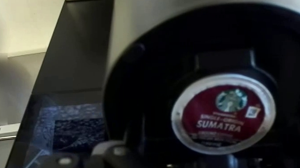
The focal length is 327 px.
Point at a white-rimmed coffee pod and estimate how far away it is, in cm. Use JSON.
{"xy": [224, 114], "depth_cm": 15.8}
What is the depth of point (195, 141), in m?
0.169
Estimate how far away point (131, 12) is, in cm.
16.0
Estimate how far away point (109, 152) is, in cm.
11.8
